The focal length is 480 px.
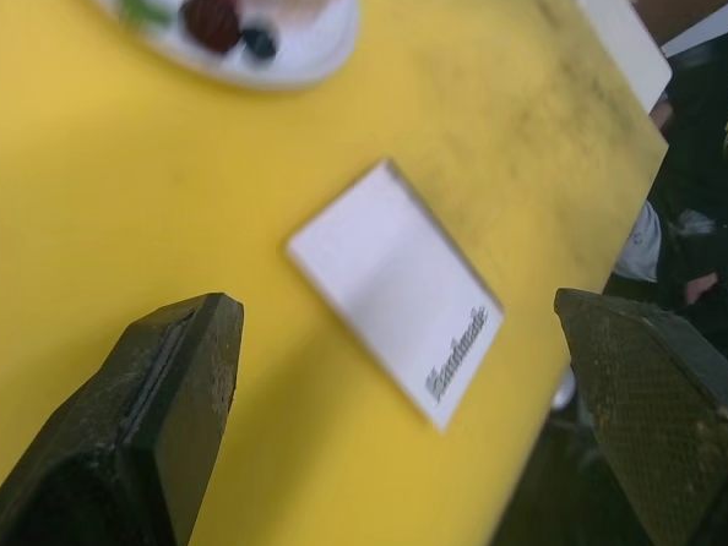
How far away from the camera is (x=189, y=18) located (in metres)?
0.147

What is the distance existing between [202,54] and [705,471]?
0.159m

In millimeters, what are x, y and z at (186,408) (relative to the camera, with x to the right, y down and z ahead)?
(-24, 19, 67)

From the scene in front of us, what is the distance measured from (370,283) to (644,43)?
1.986 ft

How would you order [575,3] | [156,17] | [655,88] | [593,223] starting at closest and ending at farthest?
[156,17], [593,223], [575,3], [655,88]

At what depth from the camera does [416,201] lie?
20.3cm

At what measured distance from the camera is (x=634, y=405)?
0.077 m

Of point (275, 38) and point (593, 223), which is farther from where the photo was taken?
point (593, 223)

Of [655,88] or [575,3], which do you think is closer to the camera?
[575,3]

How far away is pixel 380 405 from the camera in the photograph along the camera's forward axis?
169 mm

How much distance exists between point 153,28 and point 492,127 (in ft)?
0.600

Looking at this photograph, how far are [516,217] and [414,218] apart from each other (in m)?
0.078

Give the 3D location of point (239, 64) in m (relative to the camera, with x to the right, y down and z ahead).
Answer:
(-0.042, -0.070, 0.160)

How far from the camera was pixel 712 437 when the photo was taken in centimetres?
6.1

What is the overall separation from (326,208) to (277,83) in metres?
0.048

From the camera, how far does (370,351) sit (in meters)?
0.169

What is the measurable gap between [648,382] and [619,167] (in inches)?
12.69

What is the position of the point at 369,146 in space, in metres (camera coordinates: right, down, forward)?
(0.002, -0.055, 0.208)

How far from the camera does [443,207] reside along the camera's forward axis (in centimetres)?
22.2

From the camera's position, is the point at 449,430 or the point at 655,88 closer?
the point at 449,430

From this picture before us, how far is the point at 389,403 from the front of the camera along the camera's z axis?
172mm

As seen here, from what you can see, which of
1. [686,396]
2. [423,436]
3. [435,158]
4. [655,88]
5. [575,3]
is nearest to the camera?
[686,396]

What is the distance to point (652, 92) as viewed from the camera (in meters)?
0.556
